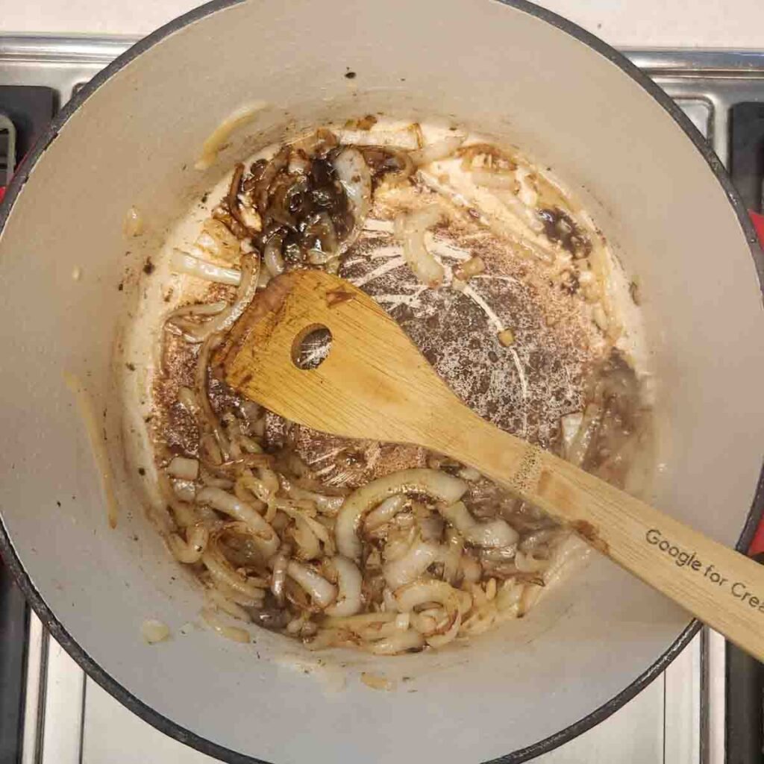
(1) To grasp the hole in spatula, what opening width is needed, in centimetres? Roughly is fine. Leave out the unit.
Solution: 2
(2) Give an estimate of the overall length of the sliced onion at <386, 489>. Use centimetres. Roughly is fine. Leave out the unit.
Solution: 5
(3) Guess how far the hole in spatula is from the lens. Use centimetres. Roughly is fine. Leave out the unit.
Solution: 49
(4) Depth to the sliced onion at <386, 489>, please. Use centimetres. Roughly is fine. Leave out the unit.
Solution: 49
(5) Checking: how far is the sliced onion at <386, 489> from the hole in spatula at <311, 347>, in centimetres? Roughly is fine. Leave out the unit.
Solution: 7
